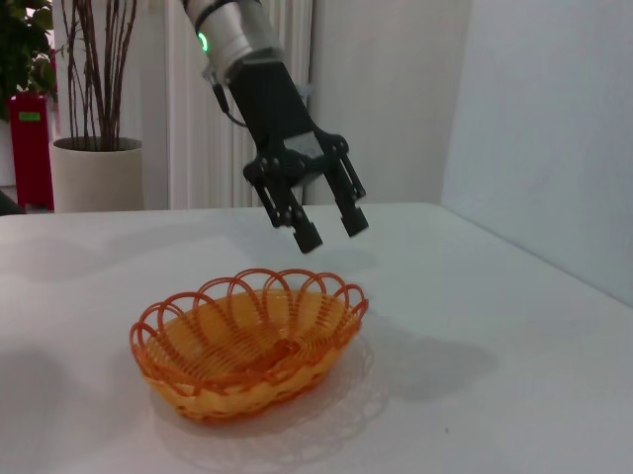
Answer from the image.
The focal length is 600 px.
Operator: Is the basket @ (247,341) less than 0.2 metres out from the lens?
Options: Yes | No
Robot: No
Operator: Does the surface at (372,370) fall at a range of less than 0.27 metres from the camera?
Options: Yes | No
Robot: No
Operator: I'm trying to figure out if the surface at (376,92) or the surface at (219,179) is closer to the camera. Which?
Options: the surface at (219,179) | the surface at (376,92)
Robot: the surface at (376,92)
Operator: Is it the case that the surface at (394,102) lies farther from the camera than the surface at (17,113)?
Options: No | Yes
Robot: No
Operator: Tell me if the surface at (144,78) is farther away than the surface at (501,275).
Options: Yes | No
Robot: Yes
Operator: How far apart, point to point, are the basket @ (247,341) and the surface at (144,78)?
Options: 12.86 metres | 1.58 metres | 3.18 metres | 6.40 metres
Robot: 1.58 metres
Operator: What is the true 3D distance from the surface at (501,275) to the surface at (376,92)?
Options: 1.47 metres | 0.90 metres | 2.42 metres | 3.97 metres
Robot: 0.90 metres
